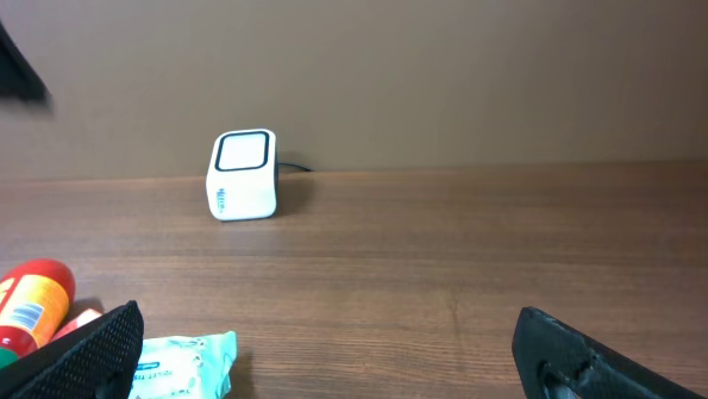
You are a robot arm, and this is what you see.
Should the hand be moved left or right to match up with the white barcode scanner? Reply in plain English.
Left!
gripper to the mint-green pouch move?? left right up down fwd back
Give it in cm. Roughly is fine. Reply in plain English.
Estimate: 10 cm left, 16 cm down and 12 cm forward.
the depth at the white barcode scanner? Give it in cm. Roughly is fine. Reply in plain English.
50 cm.
